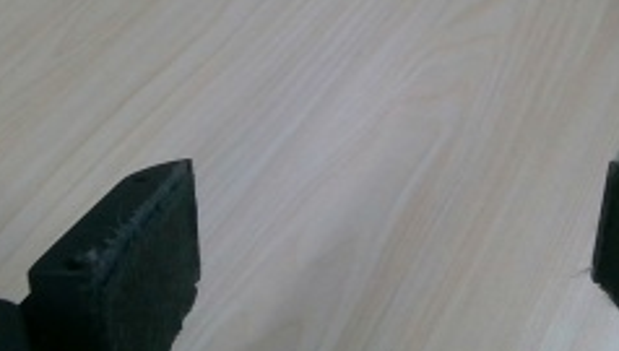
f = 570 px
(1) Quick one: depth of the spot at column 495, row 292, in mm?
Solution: Approx. 237 mm.
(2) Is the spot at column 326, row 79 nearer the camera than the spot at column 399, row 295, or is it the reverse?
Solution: The spot at column 399, row 295.
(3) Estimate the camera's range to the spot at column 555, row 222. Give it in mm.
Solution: Approx. 250 mm.
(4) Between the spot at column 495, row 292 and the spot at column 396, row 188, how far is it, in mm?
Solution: Approx. 63 mm.
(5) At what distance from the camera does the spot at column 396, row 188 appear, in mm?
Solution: Approx. 260 mm.
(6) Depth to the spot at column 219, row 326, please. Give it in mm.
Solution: Approx. 236 mm.
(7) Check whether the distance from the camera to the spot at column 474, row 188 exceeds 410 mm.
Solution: No.
